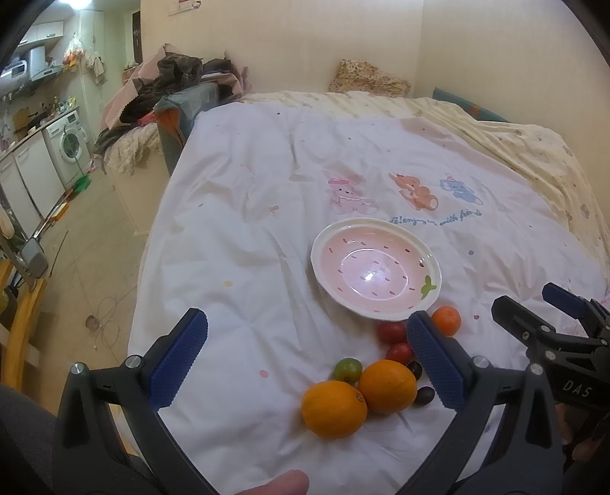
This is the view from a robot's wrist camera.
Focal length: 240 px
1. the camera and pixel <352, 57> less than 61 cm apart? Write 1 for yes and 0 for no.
0
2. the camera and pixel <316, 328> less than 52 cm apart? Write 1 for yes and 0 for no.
1
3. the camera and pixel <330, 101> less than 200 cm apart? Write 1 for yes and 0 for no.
1
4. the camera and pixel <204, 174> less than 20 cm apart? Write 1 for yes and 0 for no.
0
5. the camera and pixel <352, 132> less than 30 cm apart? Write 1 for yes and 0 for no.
0
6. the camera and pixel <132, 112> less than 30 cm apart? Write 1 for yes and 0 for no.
0
